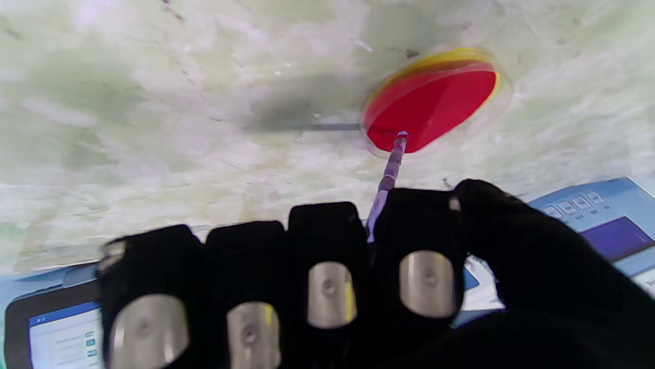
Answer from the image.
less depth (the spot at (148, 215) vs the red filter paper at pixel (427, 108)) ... the red filter paper at pixel (427, 108)
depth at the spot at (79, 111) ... 12.7 centimetres
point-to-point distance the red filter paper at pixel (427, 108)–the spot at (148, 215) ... 24.8 centimetres
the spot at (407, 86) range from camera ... 14.3 centimetres
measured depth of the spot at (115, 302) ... 7.1 centimetres
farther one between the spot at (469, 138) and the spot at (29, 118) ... the spot at (469, 138)
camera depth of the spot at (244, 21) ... 10.3 centimetres
